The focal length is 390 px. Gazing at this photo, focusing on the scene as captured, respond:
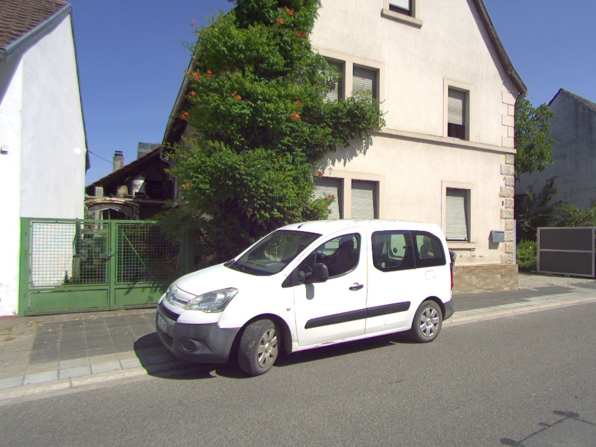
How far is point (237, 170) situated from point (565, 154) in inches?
858

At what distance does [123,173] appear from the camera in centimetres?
1906

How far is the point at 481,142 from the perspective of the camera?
35.6ft

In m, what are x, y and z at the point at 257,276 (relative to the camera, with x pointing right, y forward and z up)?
(-0.46, 4.46, -0.58)

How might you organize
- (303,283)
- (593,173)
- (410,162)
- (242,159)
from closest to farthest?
(303,283) < (242,159) < (410,162) < (593,173)

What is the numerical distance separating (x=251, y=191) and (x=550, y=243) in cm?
1370

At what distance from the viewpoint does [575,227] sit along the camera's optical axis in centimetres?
1446

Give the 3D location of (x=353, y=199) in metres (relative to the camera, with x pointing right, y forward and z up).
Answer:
(1.35, 9.28, 0.54)

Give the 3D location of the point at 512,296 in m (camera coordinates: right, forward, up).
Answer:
(5.35, 9.47, -1.75)

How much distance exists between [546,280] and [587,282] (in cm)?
141

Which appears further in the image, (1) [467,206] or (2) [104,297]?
(1) [467,206]

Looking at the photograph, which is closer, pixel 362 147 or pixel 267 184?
pixel 267 184

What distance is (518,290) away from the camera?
10.3 metres

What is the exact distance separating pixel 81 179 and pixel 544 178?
2332 cm

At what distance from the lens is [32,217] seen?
6647mm

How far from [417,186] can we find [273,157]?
4008mm

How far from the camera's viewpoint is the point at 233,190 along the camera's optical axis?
7.05 metres

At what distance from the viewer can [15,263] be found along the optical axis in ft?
21.4

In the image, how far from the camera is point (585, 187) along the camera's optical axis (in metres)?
20.3

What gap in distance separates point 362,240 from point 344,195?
3.93m

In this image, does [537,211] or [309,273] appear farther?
[537,211]

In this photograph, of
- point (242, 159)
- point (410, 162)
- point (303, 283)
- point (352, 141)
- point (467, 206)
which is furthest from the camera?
point (467, 206)

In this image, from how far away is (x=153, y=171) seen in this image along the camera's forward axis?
67.5 feet
